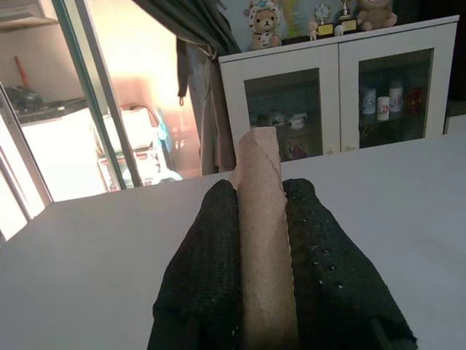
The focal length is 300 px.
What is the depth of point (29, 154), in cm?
133.1
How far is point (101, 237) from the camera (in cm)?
41.0
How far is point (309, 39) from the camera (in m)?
1.012
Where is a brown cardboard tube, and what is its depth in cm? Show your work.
Position in the image: (261, 240)
Edge pixels: (240, 241), (288, 238)
Span in pixels = √((288 − 240)² + (241 − 238)²) = 48 px
Real span ≈ 1.2 cm
Distance = focal length × real span / span in pixels = 300 × 1.2 / 48 = 7.5 cm
